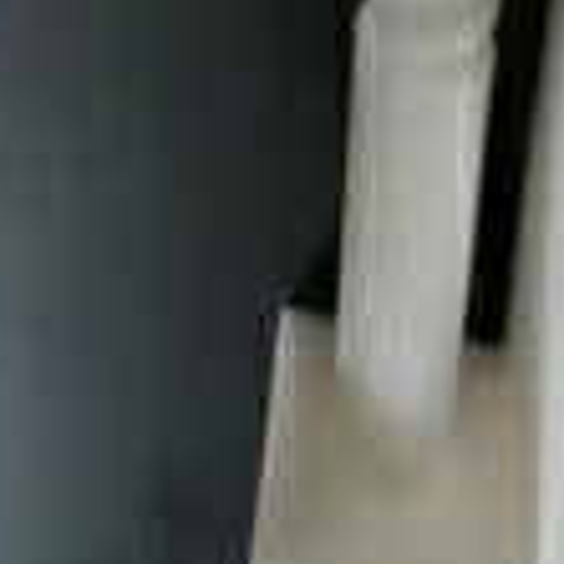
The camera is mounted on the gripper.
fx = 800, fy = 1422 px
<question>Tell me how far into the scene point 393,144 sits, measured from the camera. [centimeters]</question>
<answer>8.4 centimeters</answer>
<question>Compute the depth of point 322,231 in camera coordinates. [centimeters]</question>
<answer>10.9 centimeters</answer>
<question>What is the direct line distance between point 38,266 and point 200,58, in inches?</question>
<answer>1.2 inches</answer>
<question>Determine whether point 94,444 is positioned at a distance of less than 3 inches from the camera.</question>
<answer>Nope</answer>
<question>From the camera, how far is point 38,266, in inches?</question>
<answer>4.6 inches</answer>
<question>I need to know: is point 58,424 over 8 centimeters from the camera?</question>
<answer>Yep</answer>
